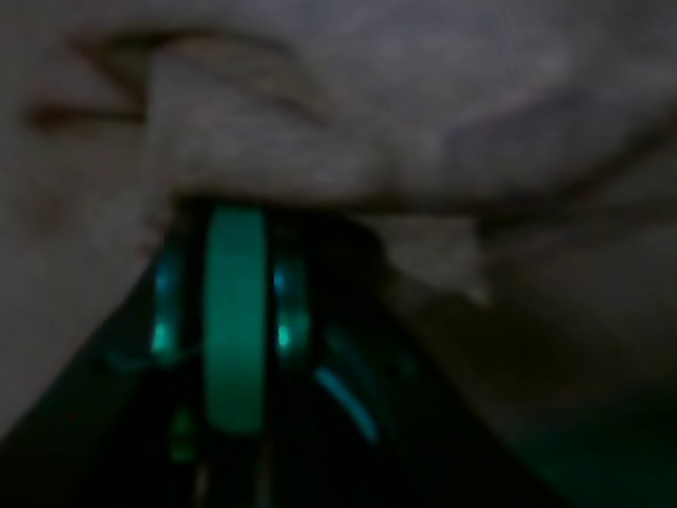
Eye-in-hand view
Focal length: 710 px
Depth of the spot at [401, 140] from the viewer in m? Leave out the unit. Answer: 0.120
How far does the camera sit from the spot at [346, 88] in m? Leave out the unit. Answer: 0.120
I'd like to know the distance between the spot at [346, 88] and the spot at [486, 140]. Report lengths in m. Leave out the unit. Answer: 0.025
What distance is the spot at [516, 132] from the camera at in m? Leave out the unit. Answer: 0.124
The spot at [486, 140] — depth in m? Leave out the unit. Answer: 0.123
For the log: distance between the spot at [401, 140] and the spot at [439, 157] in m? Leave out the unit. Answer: 0.007
